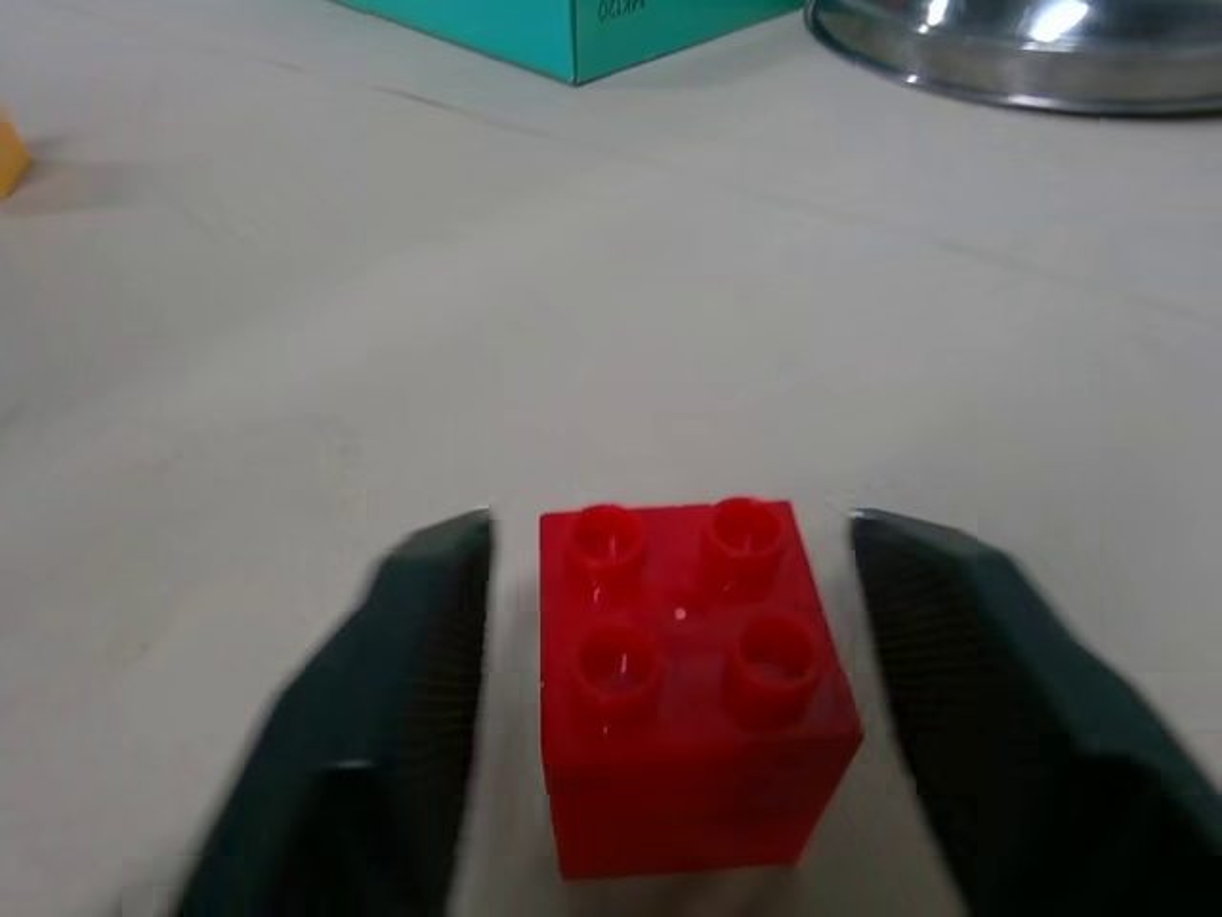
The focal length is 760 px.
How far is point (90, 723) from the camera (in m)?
0.108
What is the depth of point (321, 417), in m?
0.154
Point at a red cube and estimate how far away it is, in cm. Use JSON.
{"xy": [688, 669], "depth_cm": 8.2}
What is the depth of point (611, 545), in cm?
9.0
